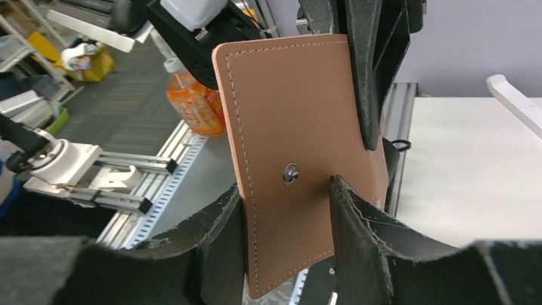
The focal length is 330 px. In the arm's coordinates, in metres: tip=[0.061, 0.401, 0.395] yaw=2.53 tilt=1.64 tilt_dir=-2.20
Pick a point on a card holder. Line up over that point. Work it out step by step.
Card holder: pixel (283, 75)
Spot straight below the gripper: (290, 180)
Gap right in the picture ~ 0.010 m, ignoring height (the point only appears left of the landing spot because of the viewpoint)
Gap up in the picture ~ 0.015 m
Picture right, in the arm's axes = (cos(yaw), sin(yaw)) = (cos(2.53), sin(2.53)) = (-0.819, 0.574)
Picture up, in the arm's axes = (-sin(yaw), cos(yaw)) = (-0.574, -0.819)
Move = gap right * picture right + gap up * picture up = 0.010 * (-0.819, 0.574) + 0.015 * (-0.574, -0.819) = (-0.017, -0.007) m
New position = tip + move = (0.061, 0.401) + (-0.017, -0.007) = (0.044, 0.394) m
Length of the move = sqrt((-0.017)**2 + (-0.007)**2) = 0.018 m
Lined up before the move (within 0.02 m)? 0.018 < 0.02, so yes
